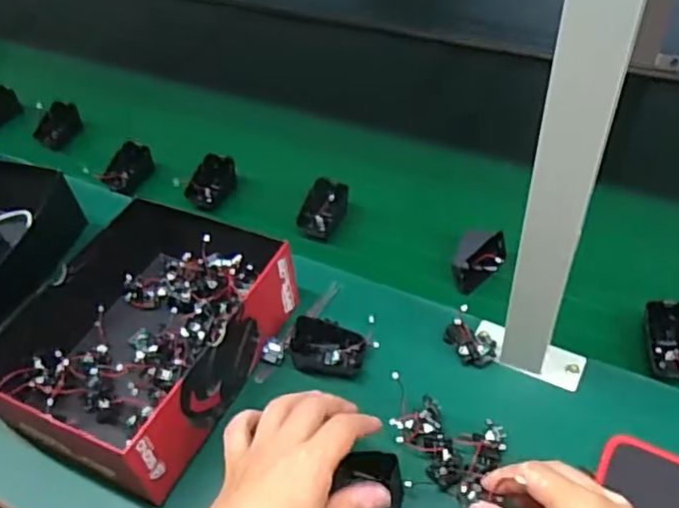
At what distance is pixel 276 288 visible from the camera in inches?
23.15

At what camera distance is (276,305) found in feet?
1.954

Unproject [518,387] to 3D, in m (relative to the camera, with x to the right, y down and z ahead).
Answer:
(0.161, 0.120, 0.562)

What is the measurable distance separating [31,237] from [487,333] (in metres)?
0.485

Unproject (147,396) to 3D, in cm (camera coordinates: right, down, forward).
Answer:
(-17.2, 12.8, 56.2)

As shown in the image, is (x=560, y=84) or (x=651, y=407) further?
(x=651, y=407)

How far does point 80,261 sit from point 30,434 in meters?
0.164

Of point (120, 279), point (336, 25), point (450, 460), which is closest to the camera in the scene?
point (450, 460)

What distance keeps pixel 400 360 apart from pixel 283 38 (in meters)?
0.666

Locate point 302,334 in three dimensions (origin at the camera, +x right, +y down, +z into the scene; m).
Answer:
(-0.034, 0.074, 0.574)

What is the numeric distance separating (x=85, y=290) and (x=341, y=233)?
0.274 metres

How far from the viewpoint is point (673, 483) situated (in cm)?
49.1

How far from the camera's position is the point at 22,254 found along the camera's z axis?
660mm

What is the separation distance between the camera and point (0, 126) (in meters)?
0.889

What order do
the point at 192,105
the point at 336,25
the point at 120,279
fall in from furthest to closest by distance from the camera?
the point at 336,25 > the point at 192,105 > the point at 120,279

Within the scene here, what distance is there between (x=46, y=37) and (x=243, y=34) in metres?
0.808

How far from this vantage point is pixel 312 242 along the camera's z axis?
691 millimetres

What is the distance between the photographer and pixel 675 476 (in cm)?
49.3

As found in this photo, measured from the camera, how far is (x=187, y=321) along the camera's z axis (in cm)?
60.9

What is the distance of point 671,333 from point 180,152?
0.601 meters

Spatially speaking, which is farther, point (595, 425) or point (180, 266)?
point (180, 266)

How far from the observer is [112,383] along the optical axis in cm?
58.7

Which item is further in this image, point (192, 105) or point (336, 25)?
point (336, 25)
